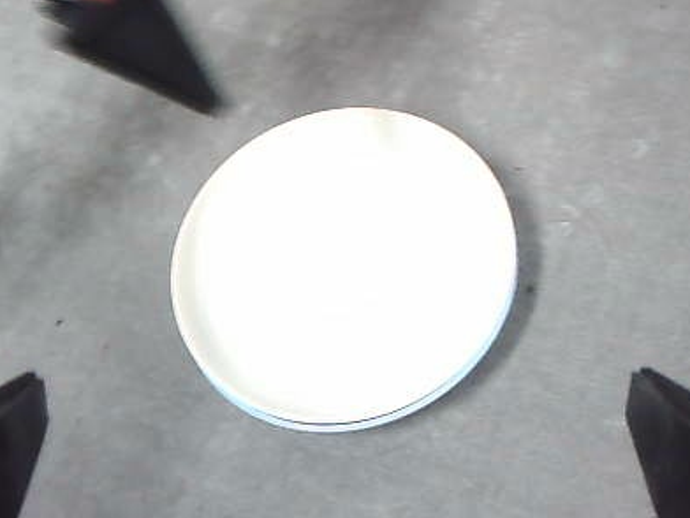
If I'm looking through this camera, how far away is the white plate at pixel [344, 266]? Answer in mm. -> 485
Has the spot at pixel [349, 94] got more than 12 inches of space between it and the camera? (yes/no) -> yes
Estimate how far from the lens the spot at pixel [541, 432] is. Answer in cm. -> 41.8
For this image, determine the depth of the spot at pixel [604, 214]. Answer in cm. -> 47.4
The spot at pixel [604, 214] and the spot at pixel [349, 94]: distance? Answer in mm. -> 202
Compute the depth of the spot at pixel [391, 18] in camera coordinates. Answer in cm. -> 60.2
